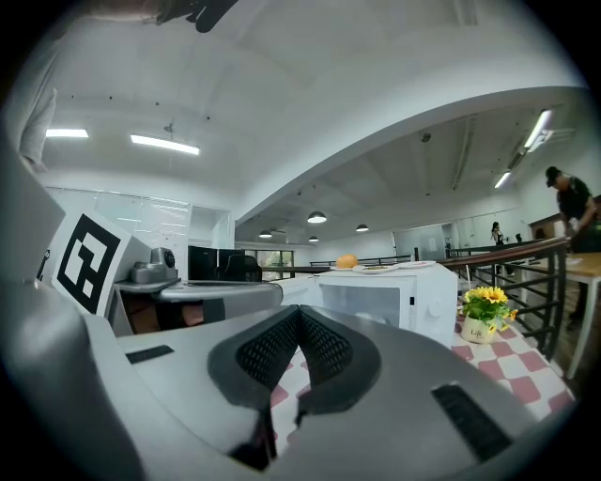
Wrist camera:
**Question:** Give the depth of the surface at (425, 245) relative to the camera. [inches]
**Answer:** 162.6 inches

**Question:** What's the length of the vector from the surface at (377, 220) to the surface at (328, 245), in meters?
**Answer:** 2.567 meters

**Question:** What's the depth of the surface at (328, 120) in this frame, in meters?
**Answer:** 1.439 meters

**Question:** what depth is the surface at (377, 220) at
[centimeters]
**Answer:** 491.2 centimeters

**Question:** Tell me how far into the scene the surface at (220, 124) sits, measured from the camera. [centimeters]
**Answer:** 209.8 centimeters

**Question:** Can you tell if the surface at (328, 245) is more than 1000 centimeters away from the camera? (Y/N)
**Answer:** N

